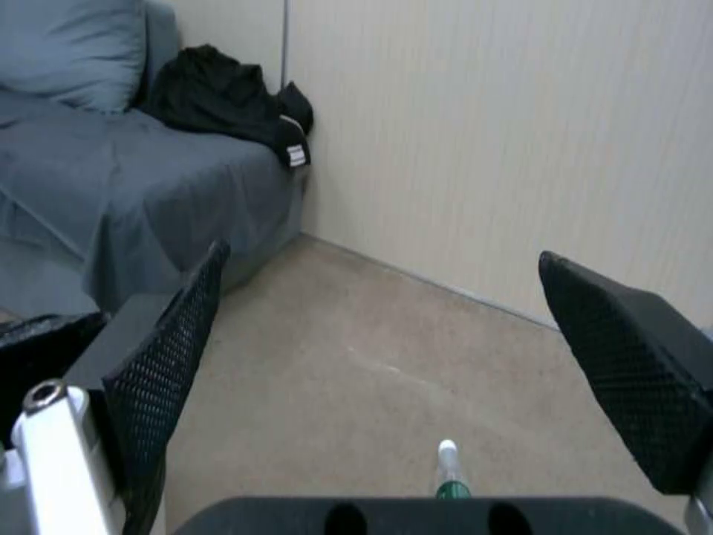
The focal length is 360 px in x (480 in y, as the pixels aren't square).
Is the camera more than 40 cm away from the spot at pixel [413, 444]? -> Yes
